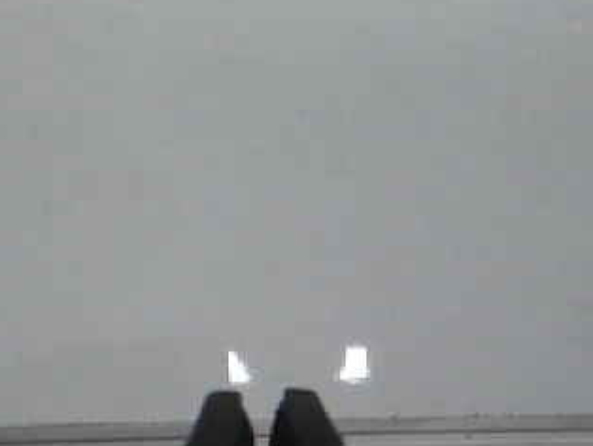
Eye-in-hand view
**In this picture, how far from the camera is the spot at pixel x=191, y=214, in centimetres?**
17.4 cm

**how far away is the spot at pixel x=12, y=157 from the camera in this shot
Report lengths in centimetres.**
16.8 cm

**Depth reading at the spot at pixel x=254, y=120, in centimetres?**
17.8 cm

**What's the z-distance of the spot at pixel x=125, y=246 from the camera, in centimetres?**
17.1 cm

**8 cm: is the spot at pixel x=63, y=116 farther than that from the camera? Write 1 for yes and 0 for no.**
1

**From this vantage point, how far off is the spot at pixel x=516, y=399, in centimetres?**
18.3 cm

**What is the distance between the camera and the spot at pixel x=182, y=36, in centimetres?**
17.6 cm

